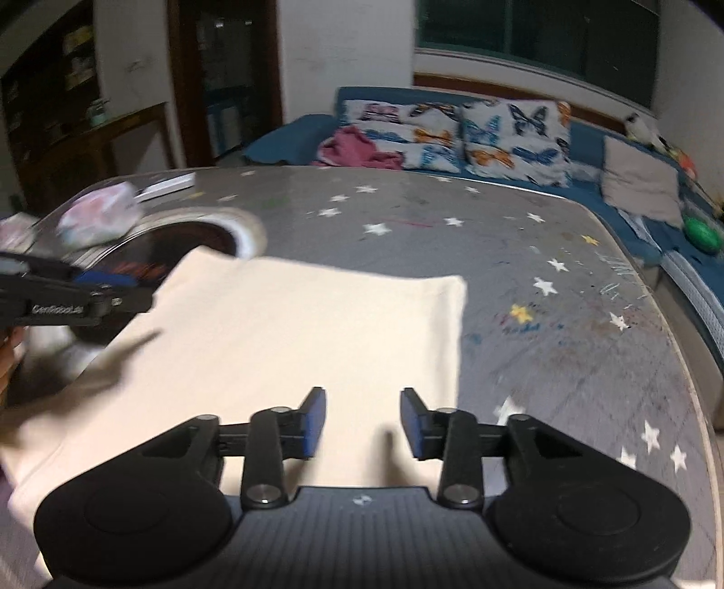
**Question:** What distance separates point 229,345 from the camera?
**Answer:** Approximately 24.2 cm

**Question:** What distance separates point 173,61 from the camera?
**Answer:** Approximately 156.9 cm

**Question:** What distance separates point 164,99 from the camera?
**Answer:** Approximately 176.5 cm

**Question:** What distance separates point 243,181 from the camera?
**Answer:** Approximately 51.6 cm

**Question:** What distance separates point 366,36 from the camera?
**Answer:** Approximately 142.7 cm

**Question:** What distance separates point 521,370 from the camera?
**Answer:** Approximately 22.8 cm

